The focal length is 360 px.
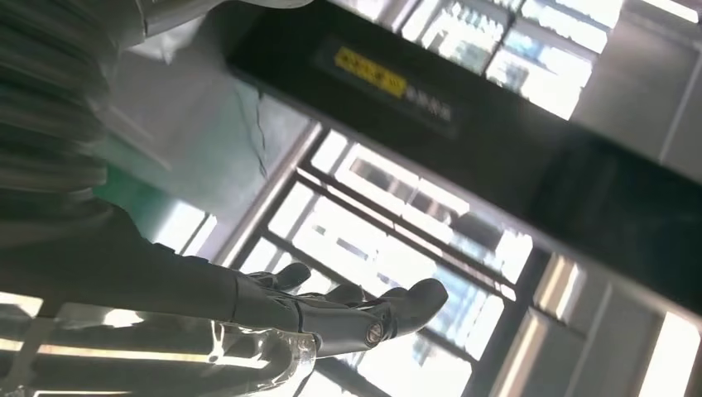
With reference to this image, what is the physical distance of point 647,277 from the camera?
0.367 m
